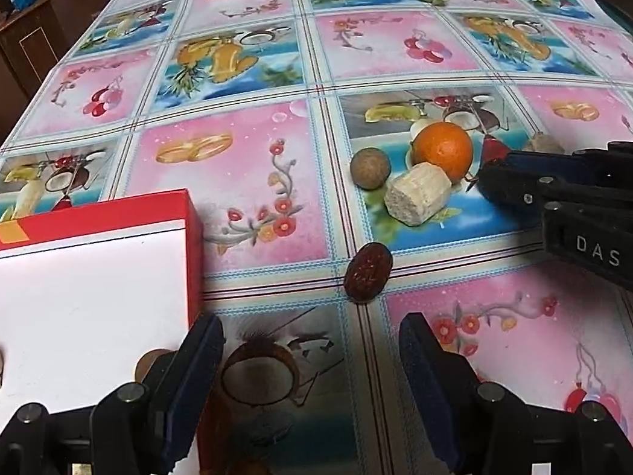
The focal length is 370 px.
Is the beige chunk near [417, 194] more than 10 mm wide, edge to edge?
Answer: yes
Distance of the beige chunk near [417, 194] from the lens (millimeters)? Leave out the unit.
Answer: 169
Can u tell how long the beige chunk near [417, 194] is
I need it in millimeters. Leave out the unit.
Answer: 34
